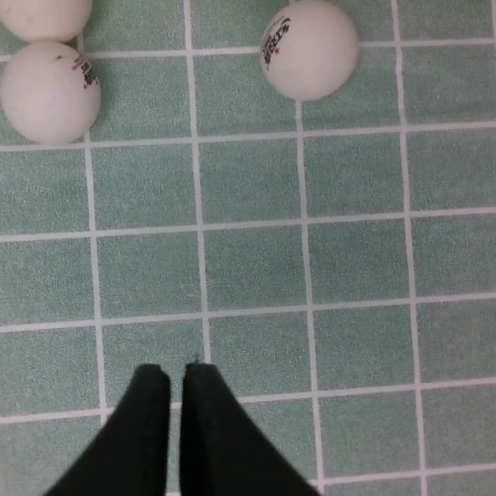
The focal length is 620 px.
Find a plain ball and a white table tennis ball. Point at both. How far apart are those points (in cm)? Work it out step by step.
Plain ball: pixel (40, 25), depth ≈ 24.5 cm
White table tennis ball: pixel (309, 49), depth ≈ 24.5 cm
Gap across the image ≈ 10.6 cm
Depth gap = 24.5 − 24.5 = 0.0 cm
Straight-line distance = √(gap across the image² + depth gap²) = √(10.6² + 0.0²) = 10.6 cm
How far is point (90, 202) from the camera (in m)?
0.272
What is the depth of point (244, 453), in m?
0.083
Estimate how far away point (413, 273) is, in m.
0.283
